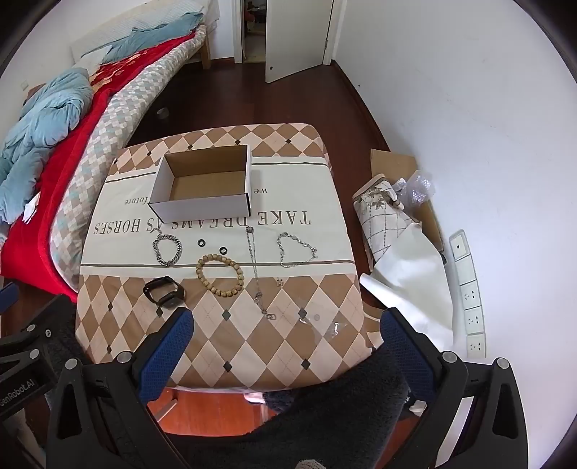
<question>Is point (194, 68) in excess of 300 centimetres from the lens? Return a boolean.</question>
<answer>false</answer>
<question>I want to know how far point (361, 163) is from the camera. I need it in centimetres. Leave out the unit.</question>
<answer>109.2</answer>
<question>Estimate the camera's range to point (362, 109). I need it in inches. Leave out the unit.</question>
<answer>49.9</answer>
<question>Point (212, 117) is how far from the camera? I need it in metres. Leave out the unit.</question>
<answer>1.183</answer>
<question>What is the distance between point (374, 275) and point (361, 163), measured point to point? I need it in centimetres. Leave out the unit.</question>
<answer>67.3</answer>
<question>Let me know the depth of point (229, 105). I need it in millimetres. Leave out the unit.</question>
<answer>1244</answer>
